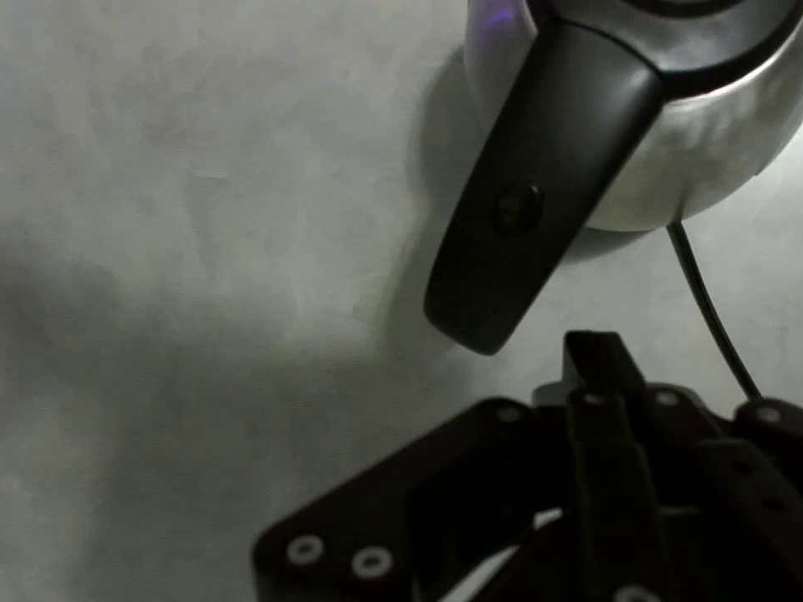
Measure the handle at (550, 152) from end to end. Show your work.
Real size ≈ 11.1 cm
Opposite edges: (443, 332), (617, 43)
Size in pixels = √((617 - 443)² + (332 - 43)²) = 337 px
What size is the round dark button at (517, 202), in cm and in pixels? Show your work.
Real size ≈ 1.5 cm
Opposite edges: (517, 183), (517, 234)
Size in pixels = 234 - 183 = 51 px
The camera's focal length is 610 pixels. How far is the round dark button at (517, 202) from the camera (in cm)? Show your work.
Depth = focal length × real size / size in pixels = 610 × 1.5 / 51 = 17.9 cm
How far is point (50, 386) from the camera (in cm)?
48.2
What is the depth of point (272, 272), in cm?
44.1
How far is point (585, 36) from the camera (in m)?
0.17
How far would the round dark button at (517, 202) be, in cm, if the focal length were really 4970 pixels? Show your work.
Depth = focal length × real size / size in pixels = 4970 × 1.5 / 51 = 146.2 cm
